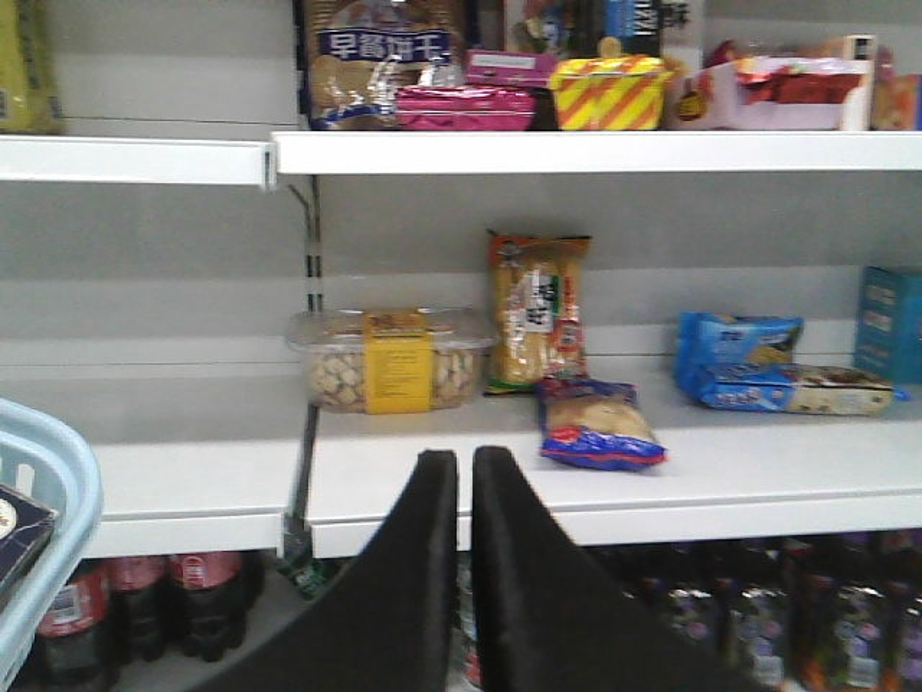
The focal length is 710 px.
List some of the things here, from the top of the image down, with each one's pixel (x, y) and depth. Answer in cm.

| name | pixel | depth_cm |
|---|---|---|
| brown snack bag | [359, 54] | 75.1 |
| pink box | [484, 67] | 68.2 |
| yellow red striped package | [623, 92] | 57.1 |
| yellow bag | [29, 103] | 70.9 |
| brown snack bag | [535, 280] | 87.0 |
| teal box | [889, 317] | 93.2 |
| blue snack package | [705, 338] | 88.4 |
| clear plastic nut container | [405, 359] | 76.9 |
| blue snack package | [757, 387] | 80.8 |
| blue snack package | [588, 423] | 69.3 |
| light blue plastic basket | [42, 457] | 34.7 |
| dark soda bottle | [252, 561] | 72.4 |
| dark soda bottle | [139, 584] | 69.2 |
| dark soda bottle | [209, 593] | 70.4 |
| dark soda bottle | [74, 652] | 68.5 |

